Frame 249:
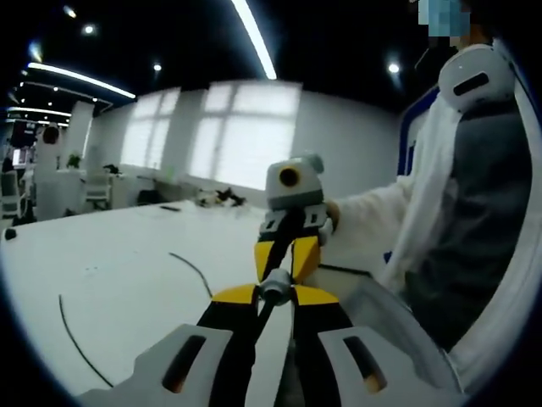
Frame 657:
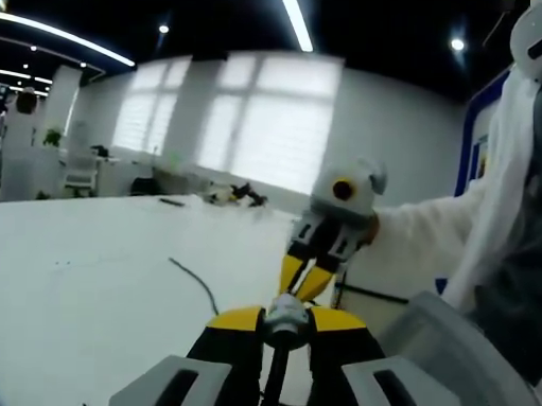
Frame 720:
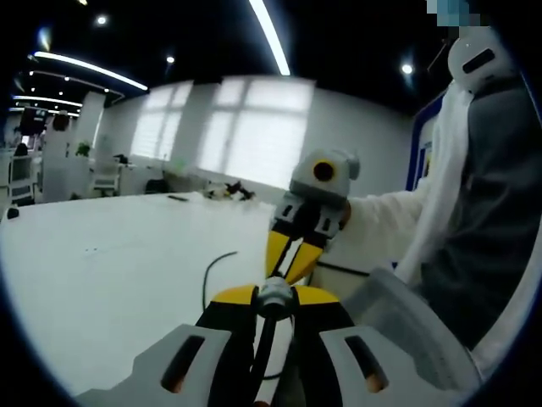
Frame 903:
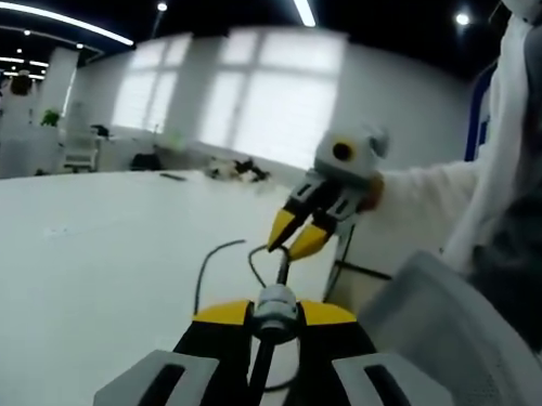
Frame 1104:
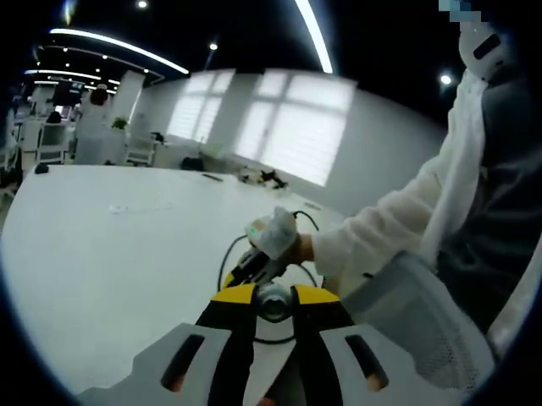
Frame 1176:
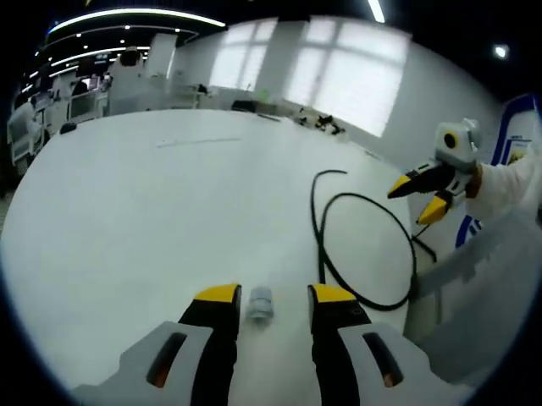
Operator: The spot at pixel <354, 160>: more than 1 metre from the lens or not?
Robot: No
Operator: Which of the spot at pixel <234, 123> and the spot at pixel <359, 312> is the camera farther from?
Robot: The spot at pixel <234, 123>
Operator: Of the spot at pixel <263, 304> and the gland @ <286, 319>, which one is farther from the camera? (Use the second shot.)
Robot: The spot at pixel <263, 304>
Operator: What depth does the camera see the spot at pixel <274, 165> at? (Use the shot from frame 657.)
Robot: 2.54 metres
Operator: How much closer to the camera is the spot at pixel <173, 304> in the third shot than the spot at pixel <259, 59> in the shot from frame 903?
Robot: 2.10 metres
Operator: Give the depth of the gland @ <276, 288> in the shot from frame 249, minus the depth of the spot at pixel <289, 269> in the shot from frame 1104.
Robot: -0.40 metres
